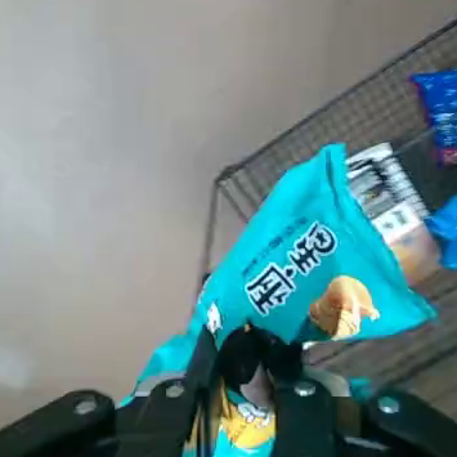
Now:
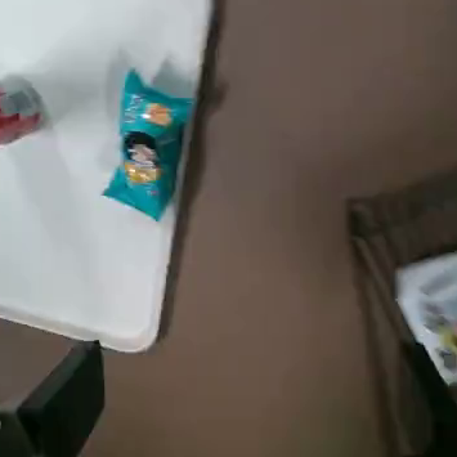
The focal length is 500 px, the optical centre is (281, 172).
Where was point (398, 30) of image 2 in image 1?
[229, 47]
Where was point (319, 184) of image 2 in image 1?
[205, 158]
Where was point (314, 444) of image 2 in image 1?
hidden
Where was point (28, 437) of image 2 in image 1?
on the gripper
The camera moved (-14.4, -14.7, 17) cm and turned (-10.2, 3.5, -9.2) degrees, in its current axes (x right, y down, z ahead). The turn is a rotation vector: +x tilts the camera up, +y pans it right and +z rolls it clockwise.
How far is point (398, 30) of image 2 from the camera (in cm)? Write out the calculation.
Same point in image 1: (229, 47)
Lens distortion: small
With the camera's turn undone = (229, 47) rotated by (10.2, -3.5, 9.2) degrees = (223, -64)
Disparity in x = 223 − 398 = -175 px
Pixels from centre = 223 − 281 = -58 px
Depth = (focal length × move right − pixels from centre × move ahead) / disparity = (500 × (-14.4) − (-58) × 17) / (-175) = (-7200 − (-986)) / (-175) = -6214 / (-175) = 35.5 cm
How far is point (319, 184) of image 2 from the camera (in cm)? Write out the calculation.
Same point in image 1: (205, 158)
Lens distortion: small
With the camera's turn undone = (205, 158) rotated by (10.2, -3.5, 9.2) degrees = (182, 52)
Disparity in x = 182 − 319 = -137 px
Pixels from centre = 182 − 281 = -99 px
Depth = (focal length × move right − pixels from centre × move ahead) / disparity = (500 × (-14.4) − (-99) × 17) / (-137) = (-7200 − (-1683)) / (-137) = -5517 / (-137) = 40.3 cm
